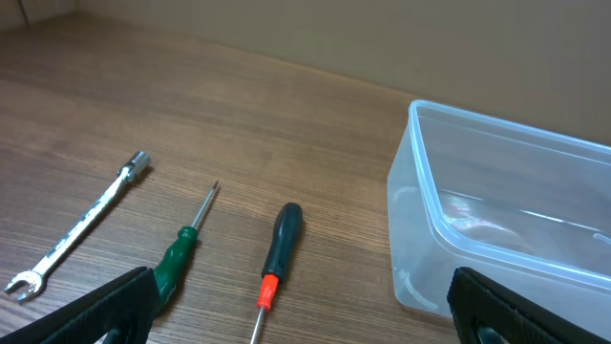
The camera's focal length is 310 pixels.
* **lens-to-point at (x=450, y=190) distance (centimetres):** 36.9
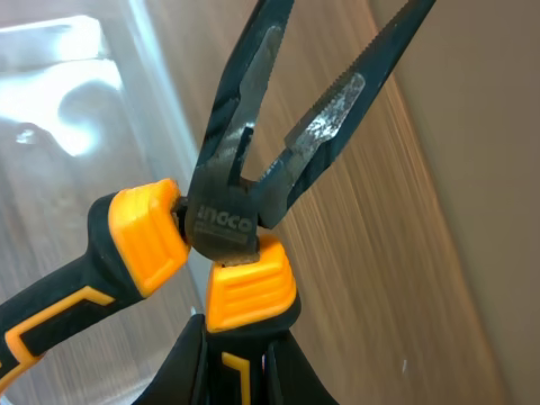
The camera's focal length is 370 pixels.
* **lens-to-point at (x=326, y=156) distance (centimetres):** 7.6
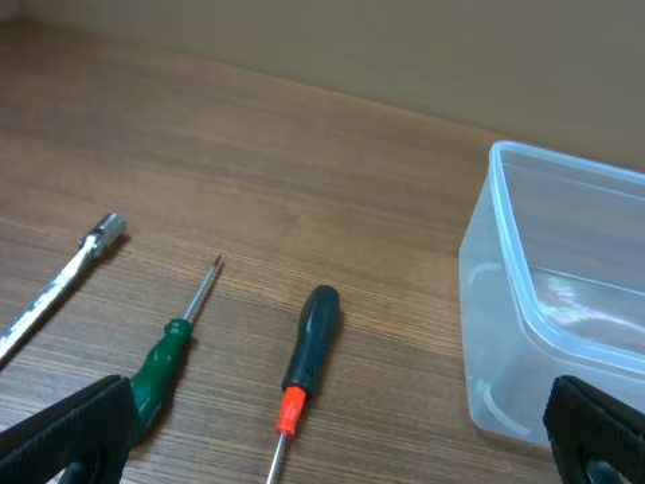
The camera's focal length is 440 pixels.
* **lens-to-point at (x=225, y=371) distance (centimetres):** 24.6
